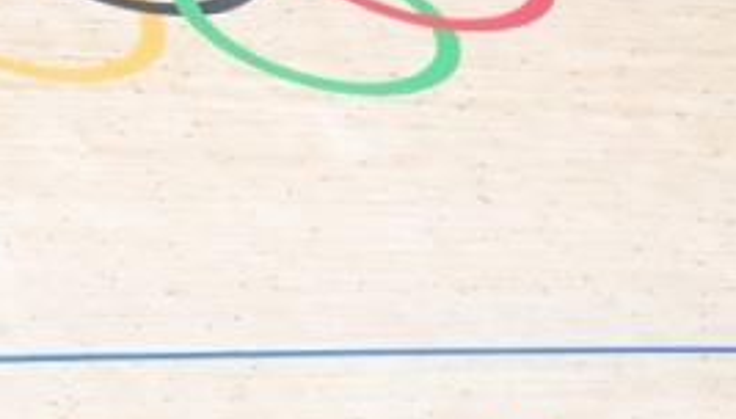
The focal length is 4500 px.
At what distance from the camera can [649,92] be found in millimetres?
20550

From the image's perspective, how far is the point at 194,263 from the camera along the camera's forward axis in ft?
57.1

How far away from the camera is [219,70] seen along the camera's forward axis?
64.2 ft

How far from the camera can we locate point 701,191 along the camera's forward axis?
19411 millimetres

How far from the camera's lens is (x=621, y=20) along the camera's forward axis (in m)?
21.5

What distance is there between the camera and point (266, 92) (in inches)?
766

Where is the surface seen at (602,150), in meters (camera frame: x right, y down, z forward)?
(1.02, -0.26, 19.63)

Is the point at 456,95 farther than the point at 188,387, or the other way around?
the point at 456,95

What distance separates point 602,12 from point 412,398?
5483mm

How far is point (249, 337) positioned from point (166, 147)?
1958mm

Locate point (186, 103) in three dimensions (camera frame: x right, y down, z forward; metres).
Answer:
(-0.77, -0.45, 19.07)

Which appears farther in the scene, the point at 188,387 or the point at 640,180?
the point at 640,180

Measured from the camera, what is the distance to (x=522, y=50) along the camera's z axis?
20721mm

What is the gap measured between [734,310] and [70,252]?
2718 mm

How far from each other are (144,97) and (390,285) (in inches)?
75.1

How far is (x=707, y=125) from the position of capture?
799 inches

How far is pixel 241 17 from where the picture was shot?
20.3 metres

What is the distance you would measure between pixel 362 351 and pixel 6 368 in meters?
1.52

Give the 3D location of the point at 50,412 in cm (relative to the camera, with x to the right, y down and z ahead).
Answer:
(-110, 70, 1564)

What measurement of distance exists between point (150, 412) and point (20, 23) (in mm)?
4167
